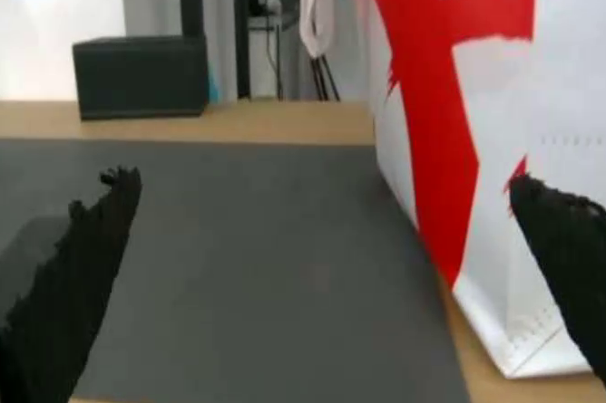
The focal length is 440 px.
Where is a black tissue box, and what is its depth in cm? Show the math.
Position in the image: (130, 76)
Edges: (76, 79), (207, 74)
Span in pixels = sqrt((207 - 76)^2 + (79 - 74)^2) = 131 px
Real span ≈ 21.1 cm
Depth = focal length * real span / span in pixels = 440 * 21.1 / 131 = 70.9 cm
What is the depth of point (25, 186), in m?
0.493
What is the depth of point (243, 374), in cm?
24.3
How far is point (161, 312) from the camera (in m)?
0.290
